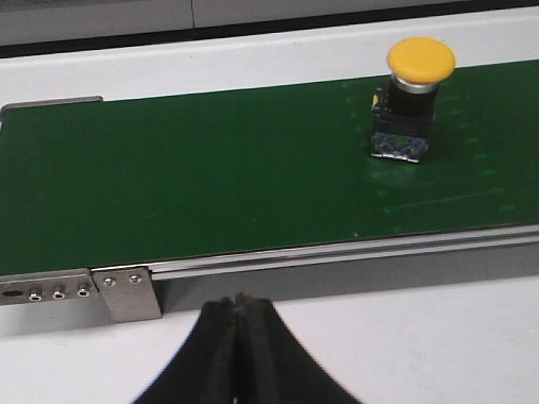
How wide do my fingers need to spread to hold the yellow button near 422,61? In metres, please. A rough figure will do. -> 0.04 metres
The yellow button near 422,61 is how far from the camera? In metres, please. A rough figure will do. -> 0.31 metres
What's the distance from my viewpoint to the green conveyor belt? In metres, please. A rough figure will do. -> 0.35 metres
